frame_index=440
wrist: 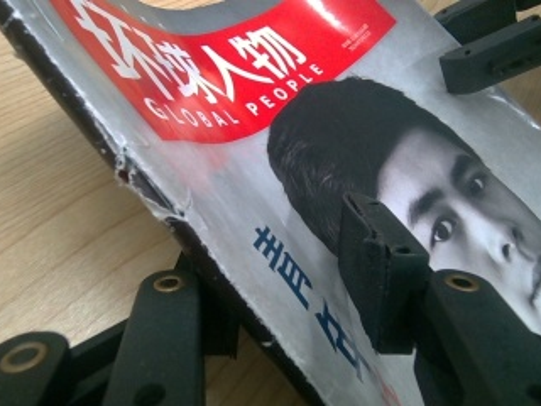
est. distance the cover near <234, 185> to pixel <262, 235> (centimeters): 1.6
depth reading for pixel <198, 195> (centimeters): 7.2
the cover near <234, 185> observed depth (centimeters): 9.2
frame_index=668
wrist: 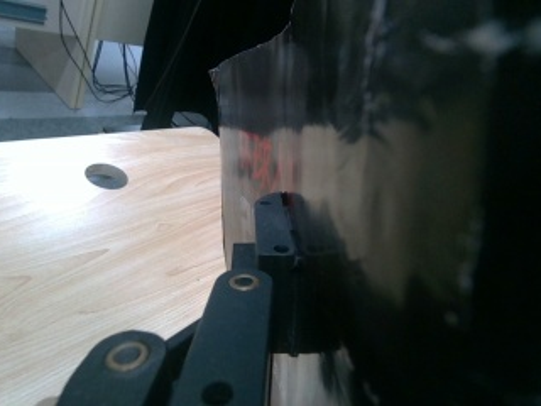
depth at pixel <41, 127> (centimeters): 136.9
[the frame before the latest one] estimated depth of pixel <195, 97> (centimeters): 10.2
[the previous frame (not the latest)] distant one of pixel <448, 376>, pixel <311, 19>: pixel <311, 19>
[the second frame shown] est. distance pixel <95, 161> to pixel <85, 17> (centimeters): 125.6
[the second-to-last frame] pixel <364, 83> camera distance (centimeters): 17.1
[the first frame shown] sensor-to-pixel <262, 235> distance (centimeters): 8.5
